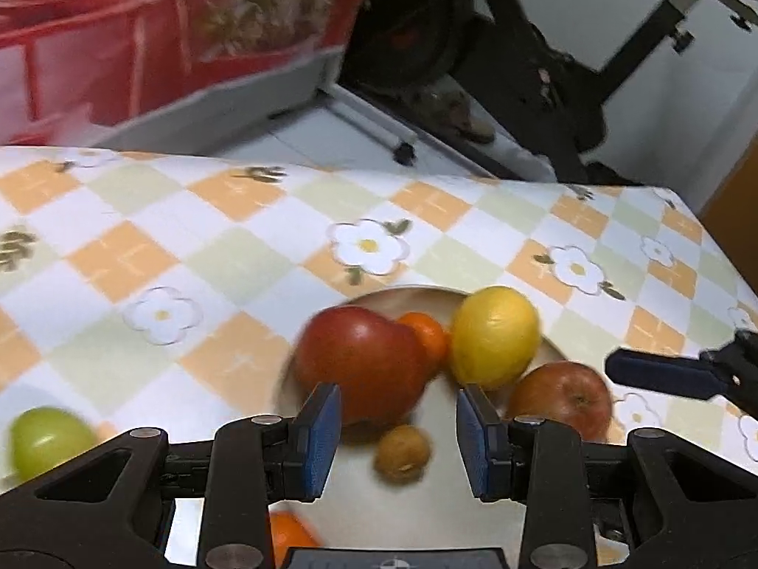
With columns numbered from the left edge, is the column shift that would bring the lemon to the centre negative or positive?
negative
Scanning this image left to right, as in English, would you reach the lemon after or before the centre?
after
